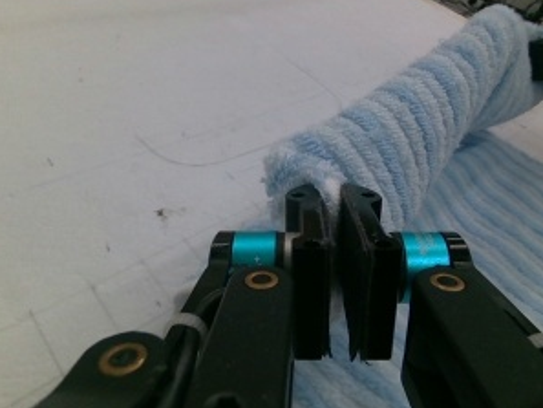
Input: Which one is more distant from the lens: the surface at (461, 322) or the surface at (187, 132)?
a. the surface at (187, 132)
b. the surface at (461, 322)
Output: a
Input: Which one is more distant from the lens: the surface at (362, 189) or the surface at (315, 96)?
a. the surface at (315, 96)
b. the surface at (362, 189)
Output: a
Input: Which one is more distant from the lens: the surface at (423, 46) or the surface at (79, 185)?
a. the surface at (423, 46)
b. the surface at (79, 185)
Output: a
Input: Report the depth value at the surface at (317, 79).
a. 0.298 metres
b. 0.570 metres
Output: a
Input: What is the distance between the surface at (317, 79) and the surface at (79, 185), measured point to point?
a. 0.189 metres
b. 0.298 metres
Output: a
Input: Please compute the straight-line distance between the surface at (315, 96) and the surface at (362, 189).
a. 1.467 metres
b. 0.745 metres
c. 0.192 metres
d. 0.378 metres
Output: c
